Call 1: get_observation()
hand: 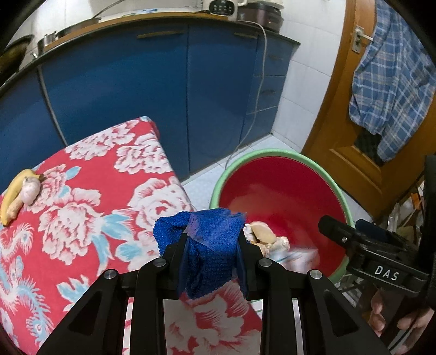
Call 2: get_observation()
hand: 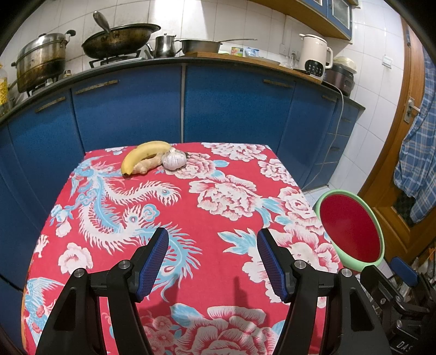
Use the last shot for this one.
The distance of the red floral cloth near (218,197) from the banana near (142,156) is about twenty-one centimetres.
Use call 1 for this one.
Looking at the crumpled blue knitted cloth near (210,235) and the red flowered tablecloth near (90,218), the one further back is the red flowered tablecloth.
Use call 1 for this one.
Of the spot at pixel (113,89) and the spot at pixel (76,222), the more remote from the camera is the spot at pixel (113,89).
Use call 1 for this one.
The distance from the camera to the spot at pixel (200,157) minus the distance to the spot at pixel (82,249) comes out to seventy-three centimetres.
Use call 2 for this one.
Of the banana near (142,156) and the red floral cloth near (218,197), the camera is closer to the red floral cloth.
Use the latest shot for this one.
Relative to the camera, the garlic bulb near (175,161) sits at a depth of thirty-five centimetres.
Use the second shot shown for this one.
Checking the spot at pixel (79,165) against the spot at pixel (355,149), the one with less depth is the spot at pixel (79,165).
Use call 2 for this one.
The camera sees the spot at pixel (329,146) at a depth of ninety-two centimetres.
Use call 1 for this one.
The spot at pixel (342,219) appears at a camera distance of twenty-three centimetres.
